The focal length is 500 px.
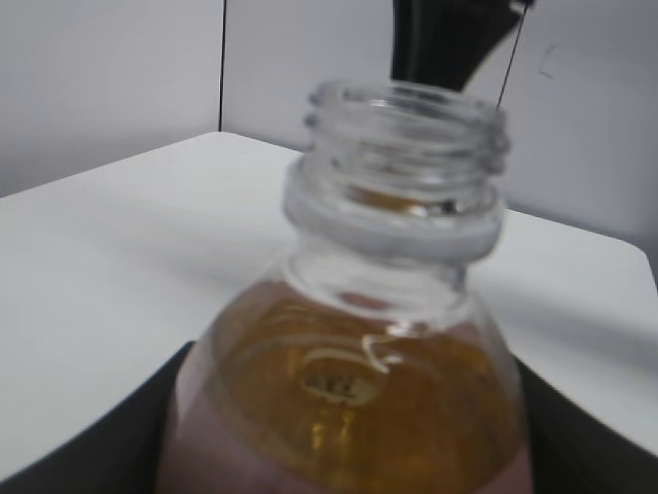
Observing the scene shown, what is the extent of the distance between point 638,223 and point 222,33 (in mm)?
523

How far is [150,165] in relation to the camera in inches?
19.83

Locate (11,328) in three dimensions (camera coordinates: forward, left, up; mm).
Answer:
(280, 176, -53)

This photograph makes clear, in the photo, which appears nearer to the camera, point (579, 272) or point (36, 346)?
point (36, 346)

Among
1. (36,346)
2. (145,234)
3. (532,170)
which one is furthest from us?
(532,170)

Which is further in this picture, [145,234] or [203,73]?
[203,73]

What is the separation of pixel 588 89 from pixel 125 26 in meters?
0.463

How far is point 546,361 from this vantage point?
32.0 cm

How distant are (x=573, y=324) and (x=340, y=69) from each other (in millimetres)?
378

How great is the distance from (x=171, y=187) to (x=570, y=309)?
0.355m

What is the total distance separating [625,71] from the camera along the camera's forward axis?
18.81 inches

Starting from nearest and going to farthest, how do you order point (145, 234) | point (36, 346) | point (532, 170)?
point (36, 346) < point (145, 234) < point (532, 170)

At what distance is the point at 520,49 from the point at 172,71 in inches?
15.01

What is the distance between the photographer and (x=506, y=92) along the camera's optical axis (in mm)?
525

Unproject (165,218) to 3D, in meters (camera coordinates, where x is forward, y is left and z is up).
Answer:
(0.419, 0.138, 0.012)

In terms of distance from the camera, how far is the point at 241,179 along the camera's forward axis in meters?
0.521

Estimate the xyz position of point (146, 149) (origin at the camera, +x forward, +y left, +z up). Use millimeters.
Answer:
(597, 218, 98)

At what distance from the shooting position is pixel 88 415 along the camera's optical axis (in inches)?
9.51

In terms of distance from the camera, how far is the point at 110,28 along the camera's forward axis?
0.501 metres

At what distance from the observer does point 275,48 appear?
0.614 meters

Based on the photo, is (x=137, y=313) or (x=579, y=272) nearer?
(x=137, y=313)

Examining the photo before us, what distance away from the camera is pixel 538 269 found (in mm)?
434

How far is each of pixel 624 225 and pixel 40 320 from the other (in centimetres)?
52.8
